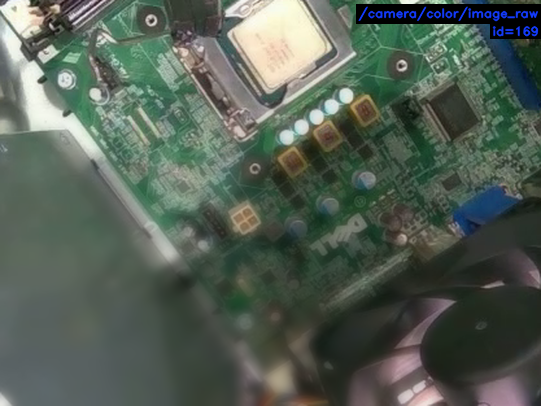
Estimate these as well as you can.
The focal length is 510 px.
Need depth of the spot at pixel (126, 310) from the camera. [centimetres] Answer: 16.0
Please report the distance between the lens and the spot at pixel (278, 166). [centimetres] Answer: 22.5
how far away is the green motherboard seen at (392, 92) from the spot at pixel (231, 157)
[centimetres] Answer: 7.4
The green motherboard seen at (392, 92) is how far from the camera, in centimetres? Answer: 22.5
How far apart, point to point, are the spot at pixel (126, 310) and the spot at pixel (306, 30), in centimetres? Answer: 13.2
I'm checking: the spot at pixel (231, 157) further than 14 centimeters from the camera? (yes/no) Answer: yes
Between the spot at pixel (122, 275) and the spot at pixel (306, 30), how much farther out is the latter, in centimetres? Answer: 3.7
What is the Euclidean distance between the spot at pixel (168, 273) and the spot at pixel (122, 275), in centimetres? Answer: 5.3
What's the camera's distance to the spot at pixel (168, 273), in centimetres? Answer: 22.8
